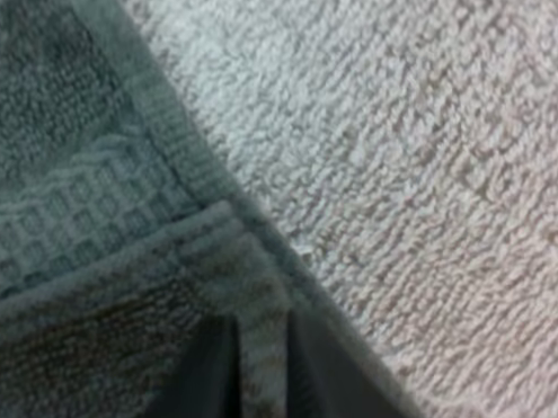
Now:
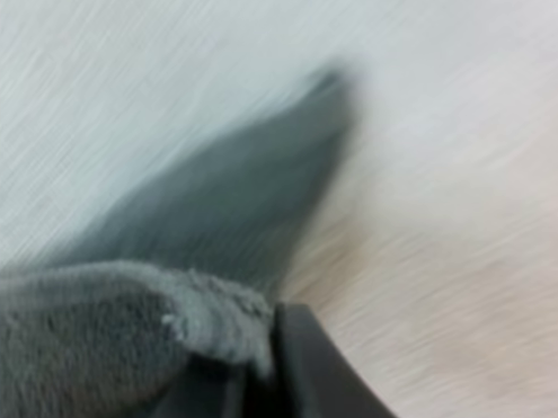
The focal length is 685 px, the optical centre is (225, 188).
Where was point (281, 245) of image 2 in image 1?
out of view
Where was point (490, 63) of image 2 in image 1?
out of view
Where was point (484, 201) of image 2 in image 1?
out of view
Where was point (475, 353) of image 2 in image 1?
out of view
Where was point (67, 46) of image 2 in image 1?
out of view
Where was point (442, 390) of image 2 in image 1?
out of view
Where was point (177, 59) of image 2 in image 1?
out of view
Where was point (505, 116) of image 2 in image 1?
out of view
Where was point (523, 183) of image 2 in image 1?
out of view
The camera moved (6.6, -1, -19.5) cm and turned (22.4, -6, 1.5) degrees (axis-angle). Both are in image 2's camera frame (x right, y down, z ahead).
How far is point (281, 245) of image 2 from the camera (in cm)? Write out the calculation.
Match in image 1: out of view, so can't triangulate
Depth ≈ 31.3 cm
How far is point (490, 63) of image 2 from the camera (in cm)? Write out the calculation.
Match in image 1: out of view, so can't triangulate
Depth ≈ 31.4 cm
